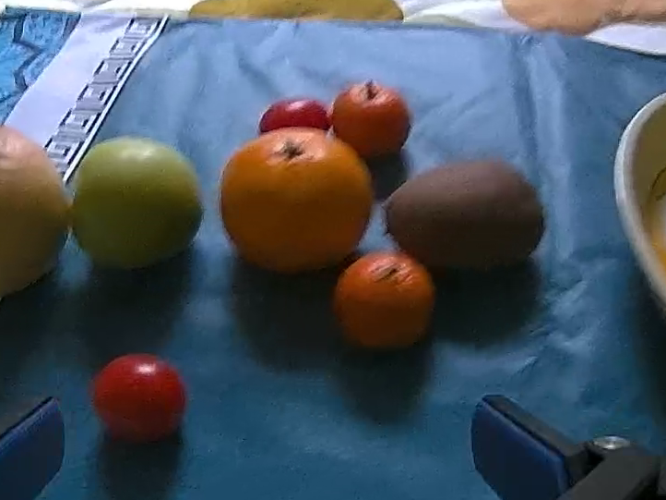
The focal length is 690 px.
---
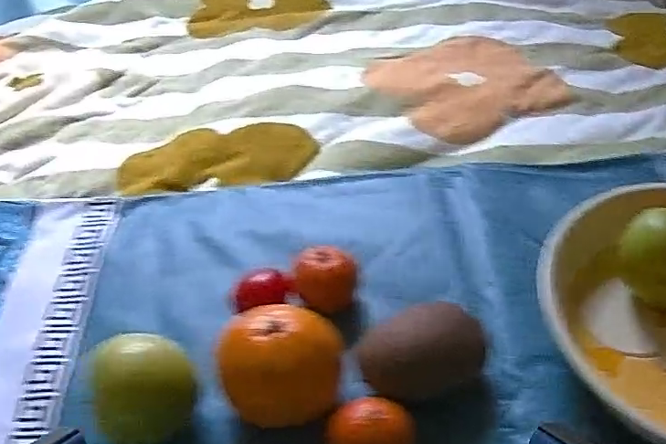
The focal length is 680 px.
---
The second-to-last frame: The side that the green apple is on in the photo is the left.
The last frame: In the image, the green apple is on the right.
